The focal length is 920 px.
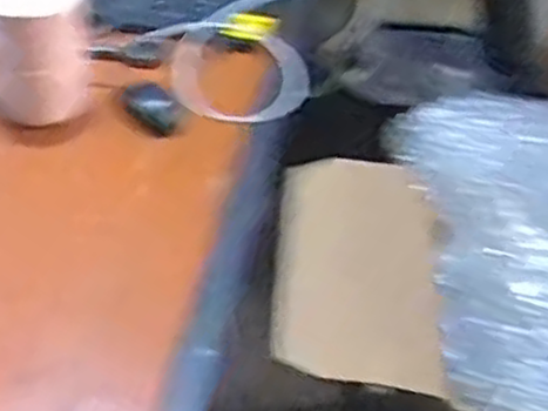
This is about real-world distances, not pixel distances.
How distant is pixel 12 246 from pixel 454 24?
1375 millimetres

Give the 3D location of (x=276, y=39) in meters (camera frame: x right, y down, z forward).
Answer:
(0.003, -0.237, 1.304)

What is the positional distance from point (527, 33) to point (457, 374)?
1.287 m

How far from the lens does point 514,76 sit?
2.244m

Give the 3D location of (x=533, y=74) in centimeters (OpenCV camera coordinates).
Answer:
(61.0, -31.4, 224.3)

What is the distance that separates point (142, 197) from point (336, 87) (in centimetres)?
71.3

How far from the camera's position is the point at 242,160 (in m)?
1.171

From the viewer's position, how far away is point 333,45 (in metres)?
1.810

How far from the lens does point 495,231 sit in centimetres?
113.2

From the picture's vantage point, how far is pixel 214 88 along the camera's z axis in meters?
1.299

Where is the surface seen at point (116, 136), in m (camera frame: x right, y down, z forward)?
(-0.195, -0.085, 1.123)

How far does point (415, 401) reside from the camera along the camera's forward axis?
1.050 meters

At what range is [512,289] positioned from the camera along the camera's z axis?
1070mm

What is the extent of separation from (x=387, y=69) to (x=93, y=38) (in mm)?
778

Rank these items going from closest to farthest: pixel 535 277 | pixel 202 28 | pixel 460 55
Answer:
pixel 535 277 < pixel 202 28 < pixel 460 55

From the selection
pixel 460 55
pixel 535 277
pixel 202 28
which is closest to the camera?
pixel 535 277

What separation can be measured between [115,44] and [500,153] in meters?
0.535

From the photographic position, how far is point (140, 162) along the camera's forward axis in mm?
1127

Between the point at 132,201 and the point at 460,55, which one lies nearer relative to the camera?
the point at 132,201

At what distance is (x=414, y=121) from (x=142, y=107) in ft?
1.310

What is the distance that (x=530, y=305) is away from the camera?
1.062 meters

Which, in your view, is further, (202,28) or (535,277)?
(202,28)
